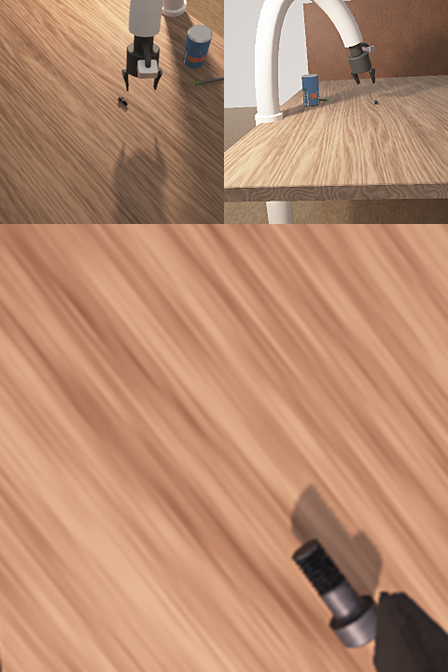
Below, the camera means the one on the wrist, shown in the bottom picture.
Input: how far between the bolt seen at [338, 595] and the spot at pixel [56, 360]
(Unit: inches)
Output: 4.2 inches
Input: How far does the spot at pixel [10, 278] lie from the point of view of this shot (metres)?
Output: 0.185 metres
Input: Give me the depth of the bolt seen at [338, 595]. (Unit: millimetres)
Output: 185 millimetres
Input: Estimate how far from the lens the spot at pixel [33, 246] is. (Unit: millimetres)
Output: 186 millimetres
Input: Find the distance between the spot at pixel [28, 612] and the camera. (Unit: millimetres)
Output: 186 millimetres
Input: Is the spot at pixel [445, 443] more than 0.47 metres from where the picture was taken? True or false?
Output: false
